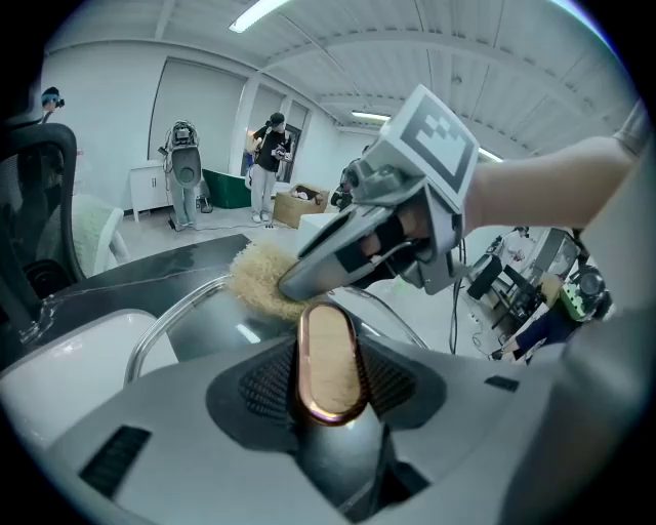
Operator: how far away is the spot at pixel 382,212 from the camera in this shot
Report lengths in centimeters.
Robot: ~9 cm
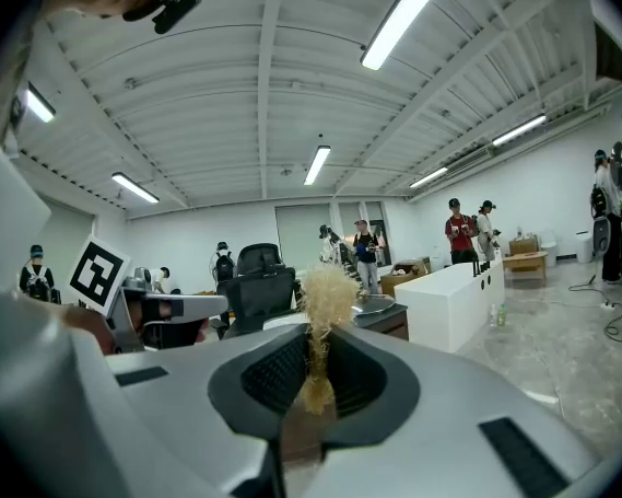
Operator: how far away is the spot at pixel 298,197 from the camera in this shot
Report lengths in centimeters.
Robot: ~423 cm
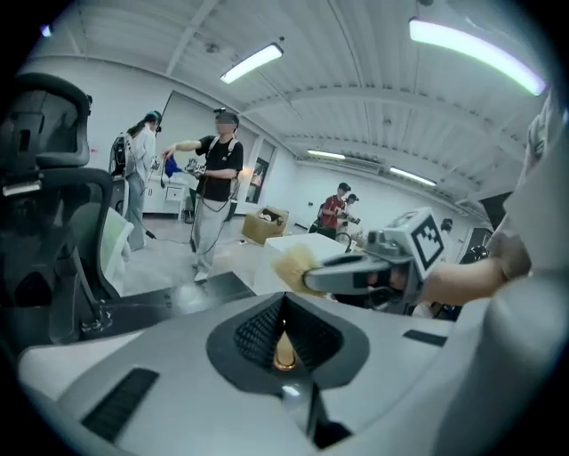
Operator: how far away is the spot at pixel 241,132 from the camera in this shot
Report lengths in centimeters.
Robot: ~310 cm
